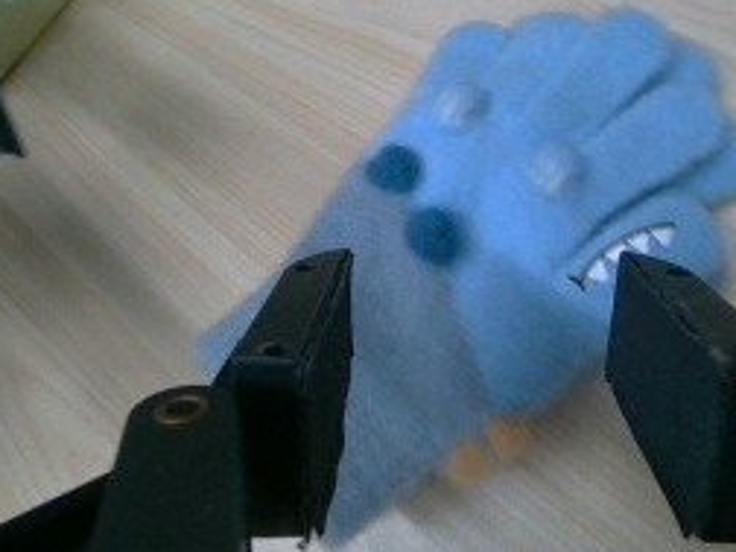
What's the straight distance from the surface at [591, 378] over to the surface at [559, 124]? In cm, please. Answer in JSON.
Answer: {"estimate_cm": 6.0}
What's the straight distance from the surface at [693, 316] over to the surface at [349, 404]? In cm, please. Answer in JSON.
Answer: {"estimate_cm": 8.0}
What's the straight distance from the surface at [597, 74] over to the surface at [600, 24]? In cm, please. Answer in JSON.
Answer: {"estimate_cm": 1.4}
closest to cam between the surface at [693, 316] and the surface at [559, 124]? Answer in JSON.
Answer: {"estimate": "surface at [693, 316]"}
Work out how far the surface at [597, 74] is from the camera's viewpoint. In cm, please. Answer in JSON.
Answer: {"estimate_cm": 14.8}
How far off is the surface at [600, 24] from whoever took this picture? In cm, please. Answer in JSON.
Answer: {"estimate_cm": 15.1}
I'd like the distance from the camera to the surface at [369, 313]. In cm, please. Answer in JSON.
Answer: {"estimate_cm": 14.3}
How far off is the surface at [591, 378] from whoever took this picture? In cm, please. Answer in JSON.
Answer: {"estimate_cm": 14.2}
